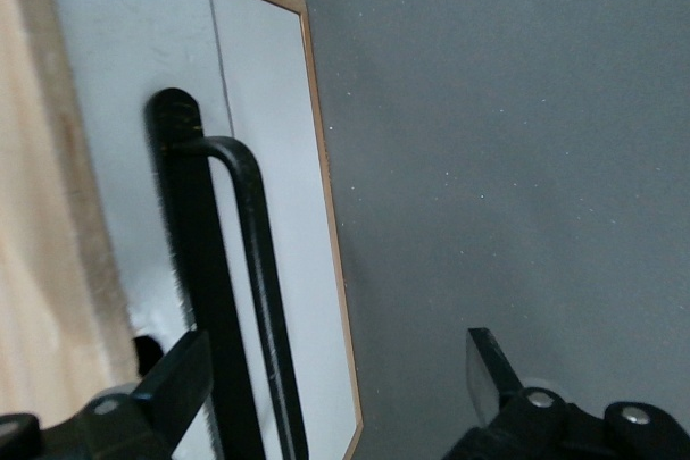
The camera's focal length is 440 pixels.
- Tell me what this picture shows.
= A black bar handle is mounted on a white panel with a brown edge, with pale wood to the left, a speckled grey surface to the right and black gripper fingers at the bottom.
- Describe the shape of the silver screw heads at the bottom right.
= The screw heads are round.
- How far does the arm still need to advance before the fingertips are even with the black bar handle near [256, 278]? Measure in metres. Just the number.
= 0.017
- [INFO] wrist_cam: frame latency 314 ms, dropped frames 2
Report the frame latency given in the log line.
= 314 ms
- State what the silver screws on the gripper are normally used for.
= Fastening parts together
